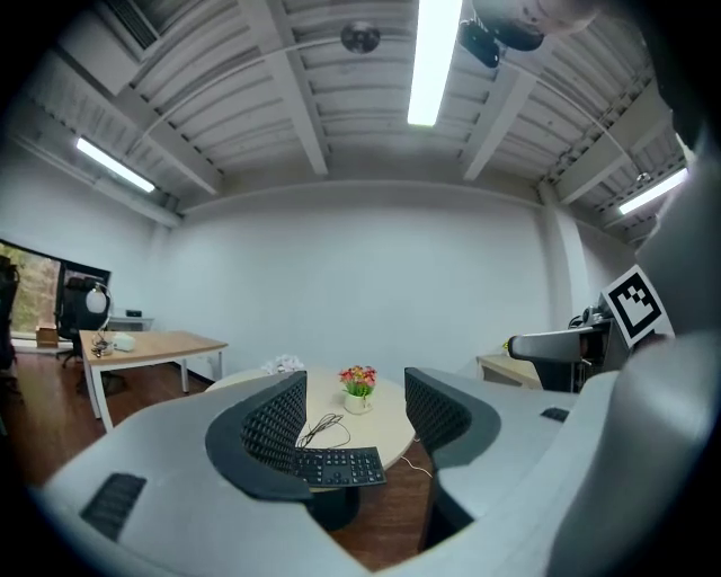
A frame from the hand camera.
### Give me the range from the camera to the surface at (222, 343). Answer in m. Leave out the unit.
1.35

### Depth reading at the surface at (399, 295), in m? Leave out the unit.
1.61

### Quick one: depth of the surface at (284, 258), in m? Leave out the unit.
1.77

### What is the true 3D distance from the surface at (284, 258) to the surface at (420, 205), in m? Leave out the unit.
1.62

